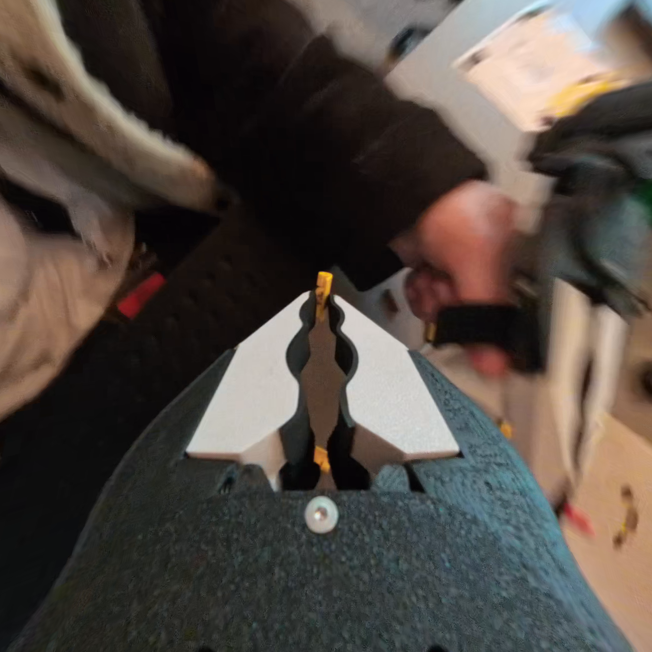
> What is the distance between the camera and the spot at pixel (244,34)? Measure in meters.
Roughly 0.165 meters.
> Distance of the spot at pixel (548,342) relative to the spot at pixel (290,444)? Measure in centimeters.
roughly 10.2 centimeters
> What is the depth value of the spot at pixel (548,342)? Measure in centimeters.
Somewhere near 10.3 centimeters.
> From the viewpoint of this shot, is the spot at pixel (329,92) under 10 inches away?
yes
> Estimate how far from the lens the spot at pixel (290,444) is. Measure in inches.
Approximately 2.8 inches.
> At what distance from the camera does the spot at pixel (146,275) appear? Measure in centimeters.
I'd estimate 29.5 centimeters.
